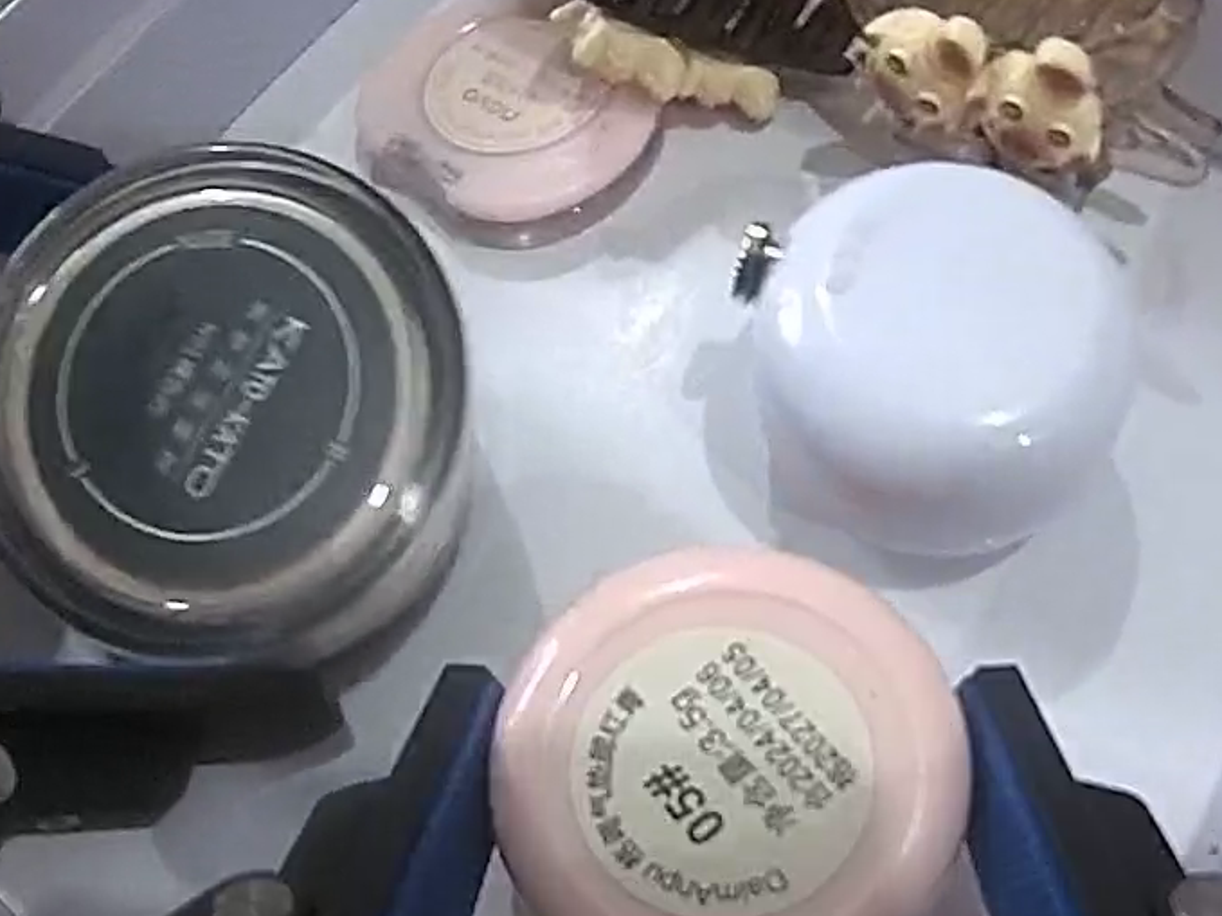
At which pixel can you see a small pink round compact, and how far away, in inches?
column 729, row 805, 3.8 inches

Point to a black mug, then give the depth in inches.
I can't tell, because I don't see any black mug.

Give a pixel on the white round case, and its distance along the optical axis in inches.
column 945, row 355, 4.9 inches

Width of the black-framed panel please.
I can't see the black-framed panel here.

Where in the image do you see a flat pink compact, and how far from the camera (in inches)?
column 508, row 121, 6.9 inches

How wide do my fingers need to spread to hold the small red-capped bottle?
I can't see the small red-capped bottle here.

